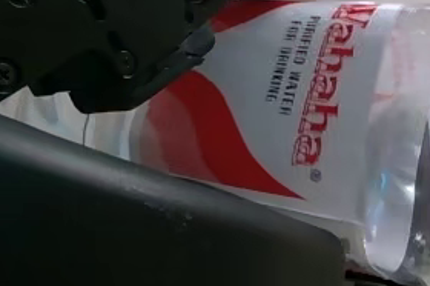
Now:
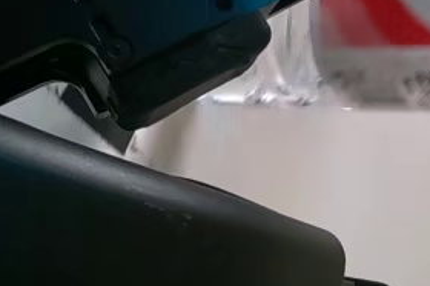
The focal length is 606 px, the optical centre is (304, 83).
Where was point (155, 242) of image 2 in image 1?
on the gripper
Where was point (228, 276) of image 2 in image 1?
on the gripper
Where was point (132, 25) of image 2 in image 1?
on the gripper
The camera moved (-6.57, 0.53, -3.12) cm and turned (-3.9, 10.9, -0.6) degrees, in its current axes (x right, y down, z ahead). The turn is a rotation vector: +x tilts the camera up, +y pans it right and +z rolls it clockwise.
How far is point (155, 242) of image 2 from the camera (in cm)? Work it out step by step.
Match in image 1: it moves with the camera, so can't triangulate
Estimated depth ≈ 6.4 cm
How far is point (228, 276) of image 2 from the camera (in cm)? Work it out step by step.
Match in image 1: it moves with the camera, so can't triangulate
Estimated depth ≈ 7.1 cm
